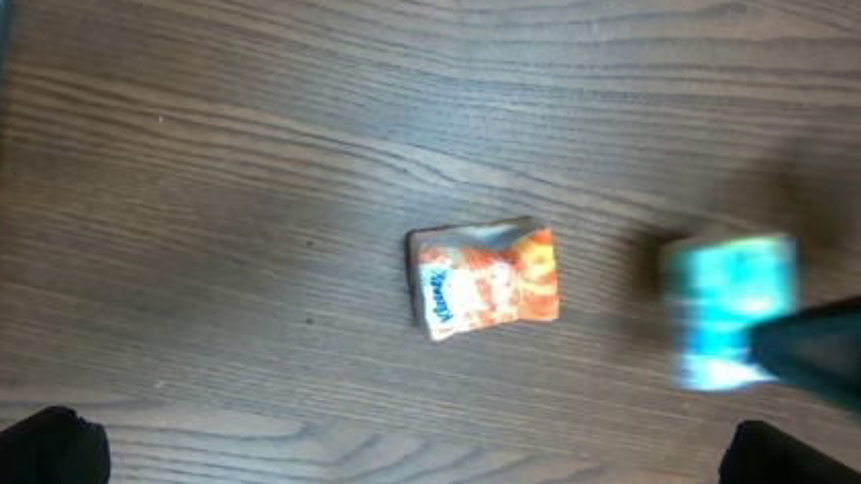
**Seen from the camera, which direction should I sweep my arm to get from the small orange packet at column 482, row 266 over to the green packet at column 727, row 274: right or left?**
Right

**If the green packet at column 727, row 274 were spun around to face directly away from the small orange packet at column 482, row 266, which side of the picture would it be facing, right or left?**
Right

